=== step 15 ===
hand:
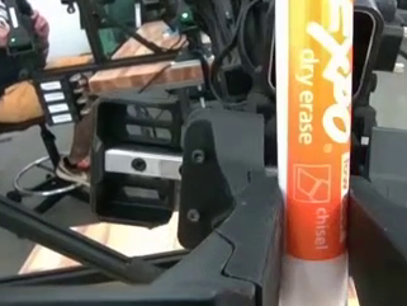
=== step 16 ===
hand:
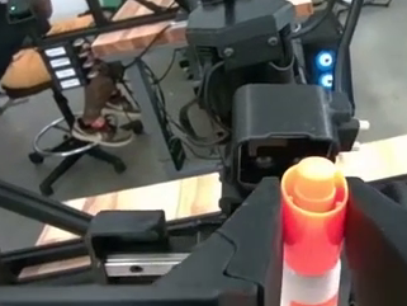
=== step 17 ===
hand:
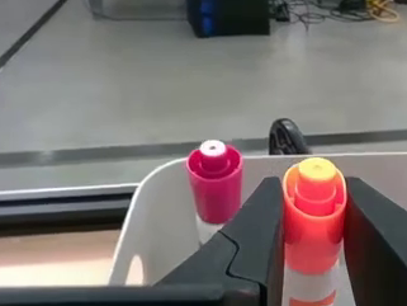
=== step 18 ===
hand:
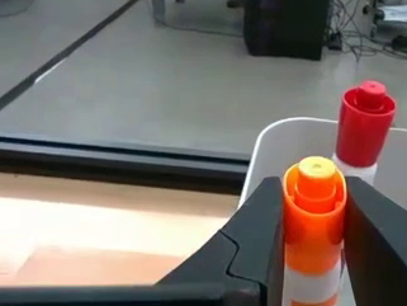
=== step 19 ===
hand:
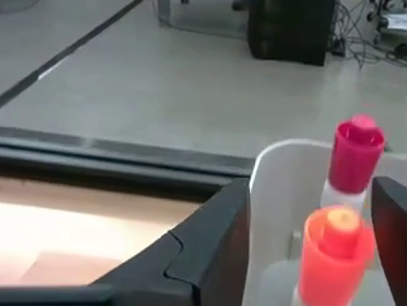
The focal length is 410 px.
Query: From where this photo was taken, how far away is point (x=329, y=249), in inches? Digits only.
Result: 3.8
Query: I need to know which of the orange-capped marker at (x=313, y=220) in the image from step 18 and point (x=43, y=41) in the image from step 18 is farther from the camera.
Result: point (x=43, y=41) in the image from step 18
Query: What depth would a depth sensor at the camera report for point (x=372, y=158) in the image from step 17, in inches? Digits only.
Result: 7.2
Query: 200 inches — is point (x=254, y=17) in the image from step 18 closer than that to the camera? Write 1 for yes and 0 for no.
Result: 1
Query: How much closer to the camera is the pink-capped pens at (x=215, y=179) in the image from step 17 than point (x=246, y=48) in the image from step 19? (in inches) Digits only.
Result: 99.1
